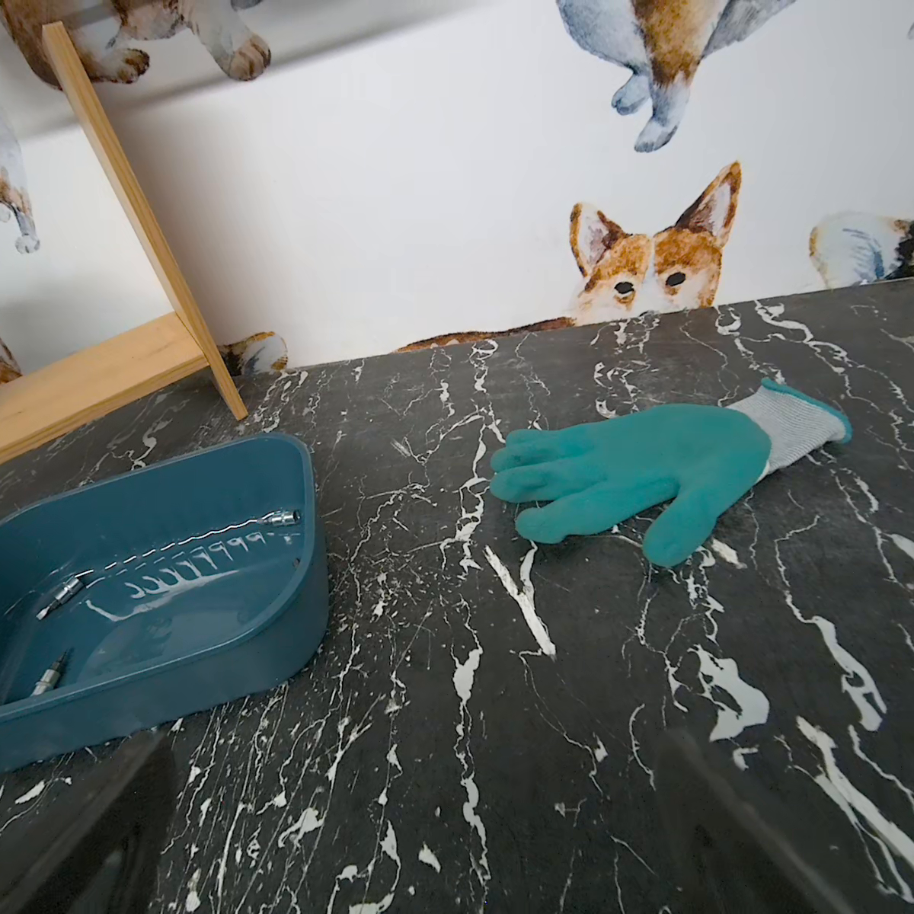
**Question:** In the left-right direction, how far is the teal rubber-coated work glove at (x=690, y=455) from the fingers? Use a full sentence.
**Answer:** The lateral shift required before the jaws line up with the teal rubber-coated work glove at (x=690, y=455) is 17.4 cm right.

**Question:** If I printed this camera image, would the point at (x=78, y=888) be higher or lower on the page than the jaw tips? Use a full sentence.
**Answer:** In the camera image, the point at (x=78, y=888) appears lower than the jaw tips.

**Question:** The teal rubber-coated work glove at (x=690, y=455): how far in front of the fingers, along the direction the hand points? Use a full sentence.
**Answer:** To be level with the teal rubber-coated work glove at (x=690, y=455), the gripper must still advance 23.5 cm.

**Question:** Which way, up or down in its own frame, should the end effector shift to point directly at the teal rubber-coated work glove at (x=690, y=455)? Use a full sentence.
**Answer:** To aim directly at the teal rubber-coated work glove at (x=690, y=455), the end effector must shift, in its own frame, down.

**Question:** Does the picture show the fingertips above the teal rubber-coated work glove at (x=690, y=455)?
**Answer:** No.

